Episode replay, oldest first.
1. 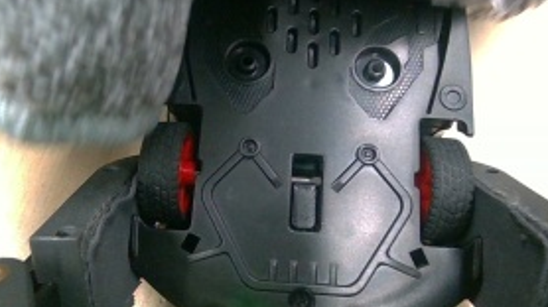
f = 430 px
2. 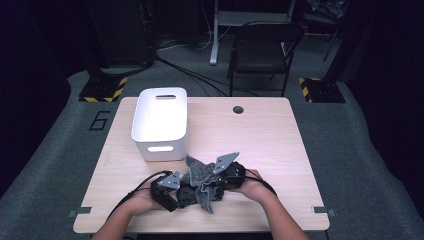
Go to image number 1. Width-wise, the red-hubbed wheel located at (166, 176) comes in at 11 mm.
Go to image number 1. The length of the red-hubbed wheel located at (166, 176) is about 21 mm.
